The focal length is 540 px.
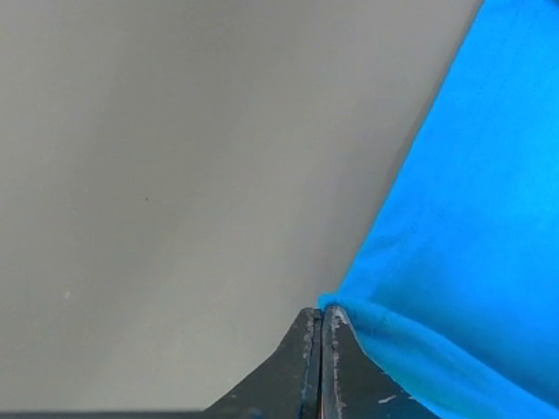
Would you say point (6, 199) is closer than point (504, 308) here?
No

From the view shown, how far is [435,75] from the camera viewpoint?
20.3 centimetres

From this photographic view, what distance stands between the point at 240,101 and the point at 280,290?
0.074 m

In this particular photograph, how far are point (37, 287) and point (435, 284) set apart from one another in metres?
0.153

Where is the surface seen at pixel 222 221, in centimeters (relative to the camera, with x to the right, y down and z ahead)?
(-2.1, 0.5, 20.8)

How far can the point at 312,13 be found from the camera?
0.692 ft

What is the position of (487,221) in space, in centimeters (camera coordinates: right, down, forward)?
(7.7, 0.4, 19.4)

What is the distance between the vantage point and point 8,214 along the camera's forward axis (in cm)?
22.0

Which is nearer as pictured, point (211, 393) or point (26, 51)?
point (211, 393)

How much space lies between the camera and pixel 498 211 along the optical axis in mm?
193

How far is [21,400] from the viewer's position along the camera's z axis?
212 mm

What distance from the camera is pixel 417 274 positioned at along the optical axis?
19.5 cm

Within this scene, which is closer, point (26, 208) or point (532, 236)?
point (532, 236)

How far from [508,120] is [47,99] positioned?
0.177 m

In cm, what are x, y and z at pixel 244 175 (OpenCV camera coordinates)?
(-1.3, -1.3, 20.9)

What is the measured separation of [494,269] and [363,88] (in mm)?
83

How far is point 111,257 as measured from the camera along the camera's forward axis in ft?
0.698

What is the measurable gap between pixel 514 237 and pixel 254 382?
13.6 cm

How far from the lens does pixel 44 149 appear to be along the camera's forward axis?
8.66 inches

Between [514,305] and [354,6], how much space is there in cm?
12.7

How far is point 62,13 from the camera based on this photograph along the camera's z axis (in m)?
0.224
